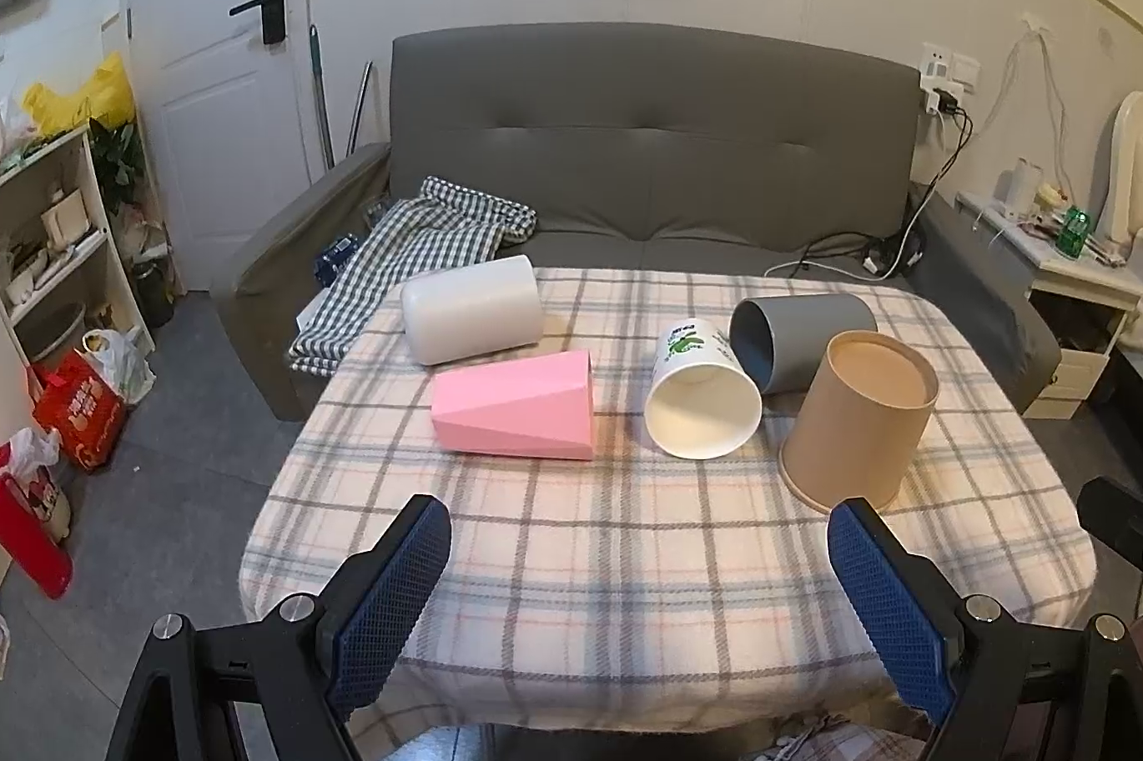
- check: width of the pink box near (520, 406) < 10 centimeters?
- yes
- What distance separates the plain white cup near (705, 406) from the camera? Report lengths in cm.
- Roughly 31.4 centimeters.
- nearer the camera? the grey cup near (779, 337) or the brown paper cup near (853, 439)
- The brown paper cup is closer to the camera.
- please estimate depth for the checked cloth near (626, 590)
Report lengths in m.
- It's roughly 0.252 meters from the lens.
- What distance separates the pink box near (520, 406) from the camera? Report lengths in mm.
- It's roughly 287 millimeters from the lens.
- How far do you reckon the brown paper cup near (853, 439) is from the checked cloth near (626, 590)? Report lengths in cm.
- roughly 14.9 centimeters
